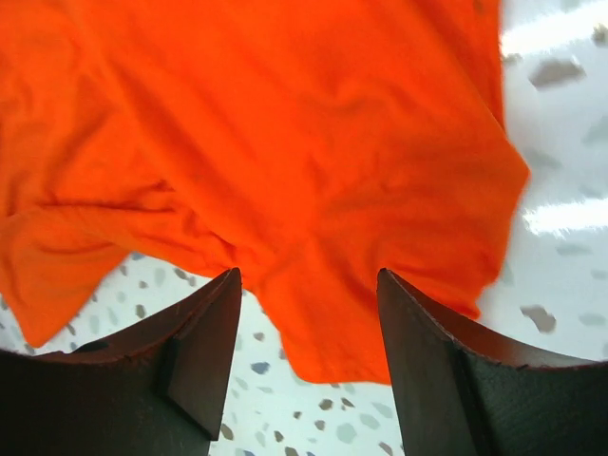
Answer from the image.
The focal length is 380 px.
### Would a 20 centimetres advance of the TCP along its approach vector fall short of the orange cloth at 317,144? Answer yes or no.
no

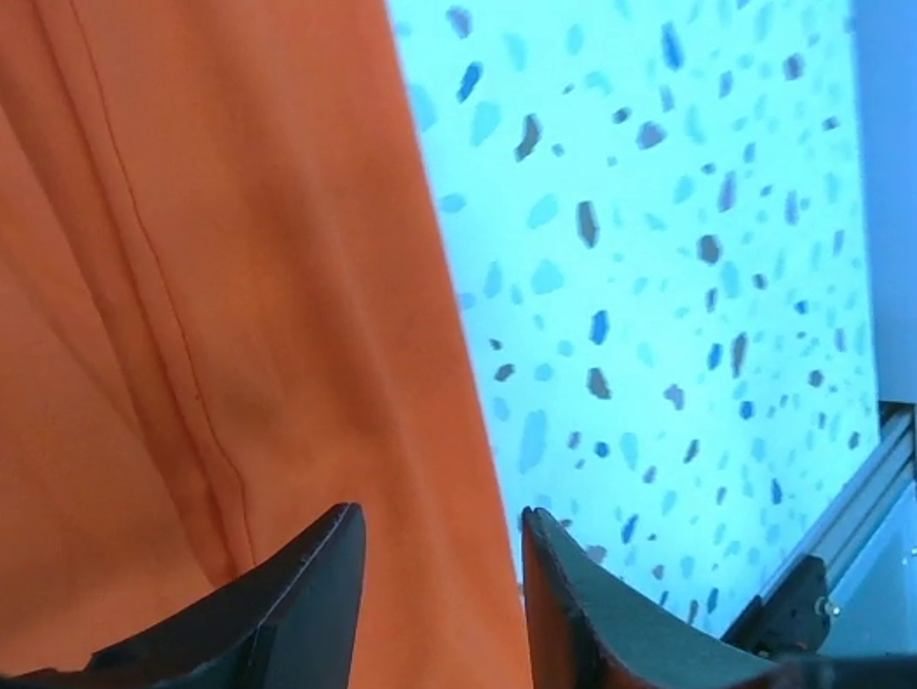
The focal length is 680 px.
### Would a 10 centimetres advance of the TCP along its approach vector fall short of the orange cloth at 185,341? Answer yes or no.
no

